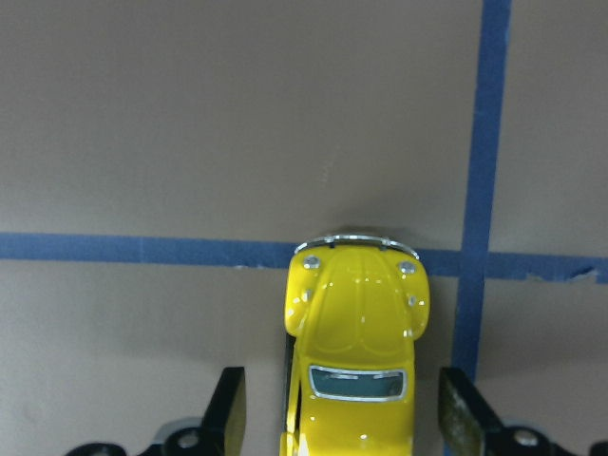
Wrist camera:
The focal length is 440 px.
What's the depth of the spot at x=30, y=376 in this frame? Answer: roughly 6.5 inches
Which is the more distant of the point near x=191, y=114 and the yellow beetle car near x=360, y=304? Answer: the point near x=191, y=114
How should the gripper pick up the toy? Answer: Close gently on both its sides
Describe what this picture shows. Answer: A yellow toy car sits between the two dark jaws of a gripper, with its front end over a blue line on a greyish-brown surface.
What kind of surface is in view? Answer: A plain greyish-brown surface with blue lines
